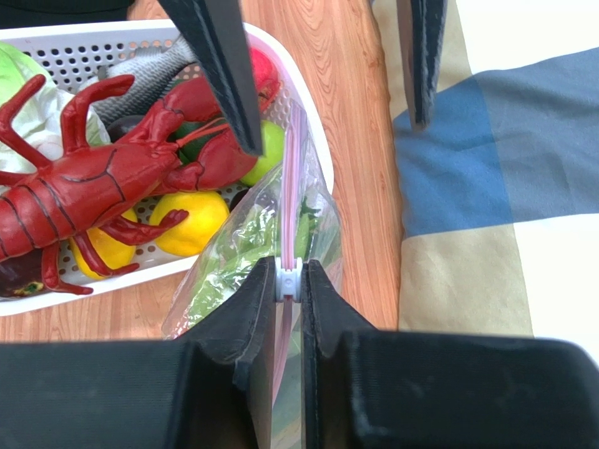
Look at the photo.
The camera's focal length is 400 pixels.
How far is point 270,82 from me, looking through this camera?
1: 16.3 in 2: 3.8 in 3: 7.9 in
1
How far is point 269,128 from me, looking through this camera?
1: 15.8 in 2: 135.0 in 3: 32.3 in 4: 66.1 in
1
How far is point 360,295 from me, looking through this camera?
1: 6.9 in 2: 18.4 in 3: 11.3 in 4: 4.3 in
2
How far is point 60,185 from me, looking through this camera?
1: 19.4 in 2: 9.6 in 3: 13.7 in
2
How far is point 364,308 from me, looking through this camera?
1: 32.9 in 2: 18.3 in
2
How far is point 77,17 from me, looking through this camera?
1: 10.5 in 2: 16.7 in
2
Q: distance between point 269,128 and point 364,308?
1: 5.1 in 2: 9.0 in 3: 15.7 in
2
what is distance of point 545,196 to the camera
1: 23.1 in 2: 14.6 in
2
